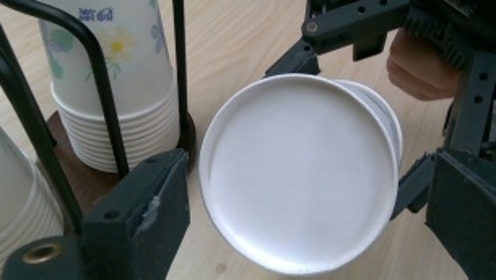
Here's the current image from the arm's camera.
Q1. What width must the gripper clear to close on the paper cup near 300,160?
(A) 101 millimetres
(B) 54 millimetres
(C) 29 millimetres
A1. (B) 54 millimetres

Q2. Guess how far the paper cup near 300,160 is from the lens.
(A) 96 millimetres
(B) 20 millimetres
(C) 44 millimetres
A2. (A) 96 millimetres

